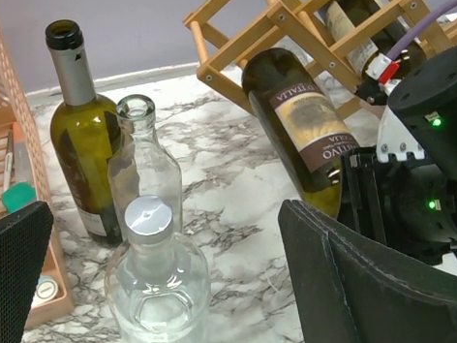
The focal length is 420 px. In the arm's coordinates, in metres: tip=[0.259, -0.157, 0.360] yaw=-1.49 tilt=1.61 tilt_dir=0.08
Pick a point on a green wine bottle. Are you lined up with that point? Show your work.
Green wine bottle: pixel (311, 139)
Where the gripper would land if lowered straight down: below the image
Error right in the image ≈ 0.130 m
Error up in the image ≈ 0.197 m
Image right, in the arm's axes = (cos(yaw), sin(yaw)) = (cos(-1.49), sin(-1.49)) = (0.081, -0.997)
Image up, in the arm's axes = (-sin(yaw), cos(yaw)) = (0.997, 0.081)
Move = error right × image right + error up × image up = 0.130 × (0.081, -0.997) + 0.197 × (0.997, 0.081) = (0.207, -0.114) m
New position = tip + move = (0.259, -0.157) + (0.207, -0.114) = (0.466, -0.271) m
Length of the move = √(0.207² + (-0.114)²) = 0.236 m
Lined up (within 0.02 m)? 0.236 ≥ 0.02, so no
